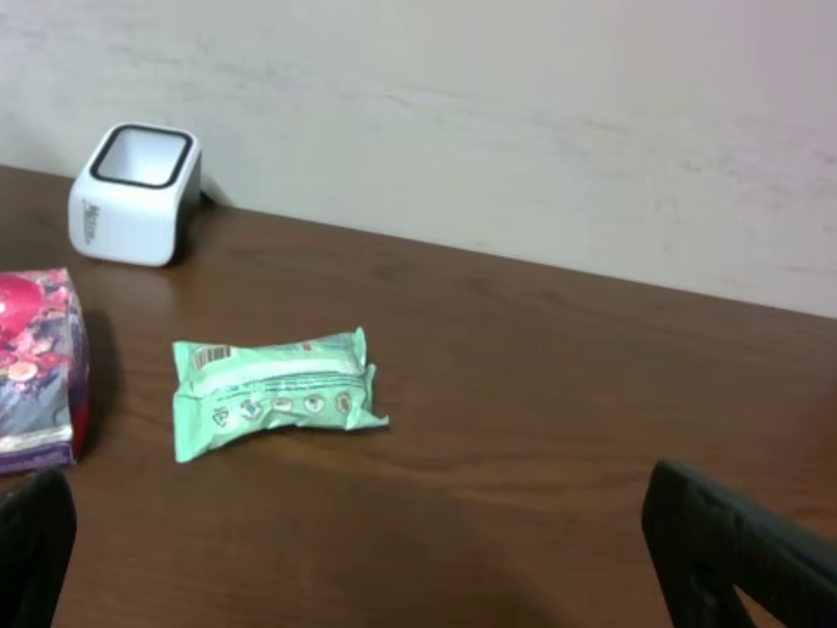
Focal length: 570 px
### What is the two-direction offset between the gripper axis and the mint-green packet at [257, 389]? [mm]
54 mm to the left; 102 mm down

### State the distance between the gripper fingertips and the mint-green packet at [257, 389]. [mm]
232 mm

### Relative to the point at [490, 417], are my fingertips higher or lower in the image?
lower

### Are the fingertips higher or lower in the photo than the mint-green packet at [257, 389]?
lower

